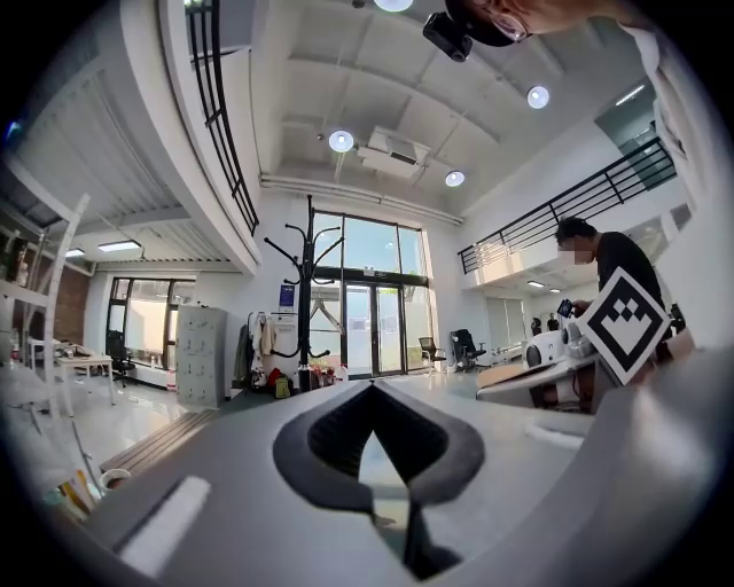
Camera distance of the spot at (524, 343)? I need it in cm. 482.2 cm
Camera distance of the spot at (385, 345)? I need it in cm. 420.6 cm
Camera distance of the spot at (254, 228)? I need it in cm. 334.3 cm
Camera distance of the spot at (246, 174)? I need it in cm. 253.5 cm
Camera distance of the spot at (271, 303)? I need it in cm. 321.0 cm
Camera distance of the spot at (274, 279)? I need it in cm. 334.6 cm
